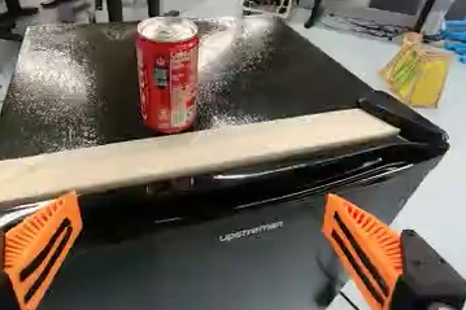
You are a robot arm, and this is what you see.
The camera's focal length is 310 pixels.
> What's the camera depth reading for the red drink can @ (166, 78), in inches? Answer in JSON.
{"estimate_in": 11.6}
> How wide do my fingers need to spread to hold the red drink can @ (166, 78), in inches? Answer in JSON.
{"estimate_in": 2.3}
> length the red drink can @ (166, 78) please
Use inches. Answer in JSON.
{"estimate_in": 4.6}
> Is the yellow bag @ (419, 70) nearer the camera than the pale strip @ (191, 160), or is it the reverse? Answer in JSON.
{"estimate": "pale strip"}
